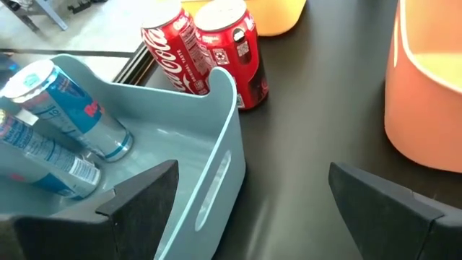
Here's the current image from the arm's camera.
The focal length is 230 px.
Fingertips to the blue plastic bin at 210,137, what's the distance (cm)? Answer: ~18.6 cm
